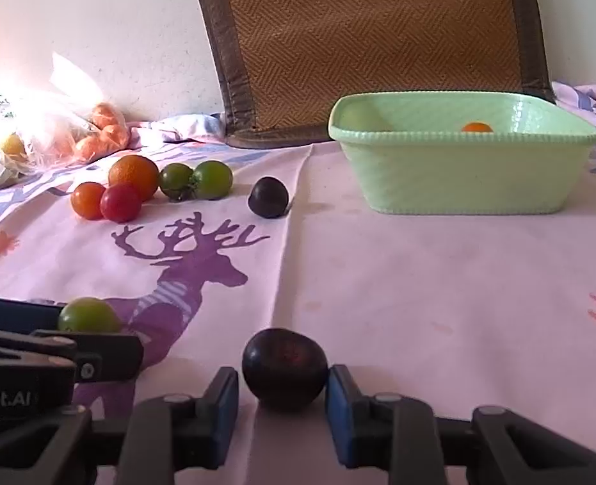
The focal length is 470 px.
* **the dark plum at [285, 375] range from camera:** 133 millimetres
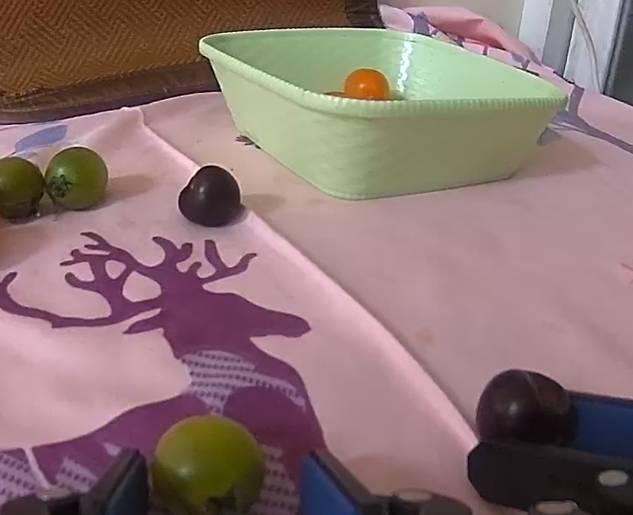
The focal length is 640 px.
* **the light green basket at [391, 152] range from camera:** 289 millimetres
